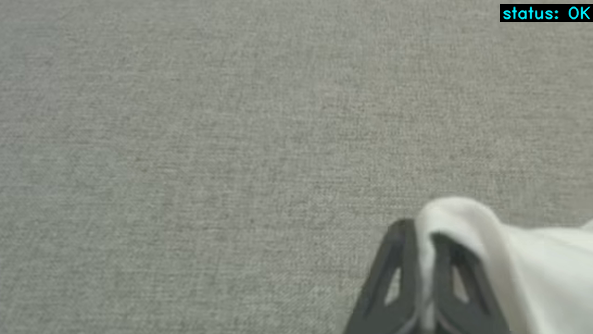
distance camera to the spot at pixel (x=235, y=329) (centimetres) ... 14.5
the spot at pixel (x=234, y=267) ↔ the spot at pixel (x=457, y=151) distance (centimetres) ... 8.5
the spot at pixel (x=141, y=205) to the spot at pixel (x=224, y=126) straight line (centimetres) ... 4.1
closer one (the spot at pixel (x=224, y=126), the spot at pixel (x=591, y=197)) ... spot at pixel (x=591, y=197)
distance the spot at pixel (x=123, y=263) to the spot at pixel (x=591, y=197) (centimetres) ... 14.7
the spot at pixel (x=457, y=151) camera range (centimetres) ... 18.1
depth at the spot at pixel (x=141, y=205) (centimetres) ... 17.9
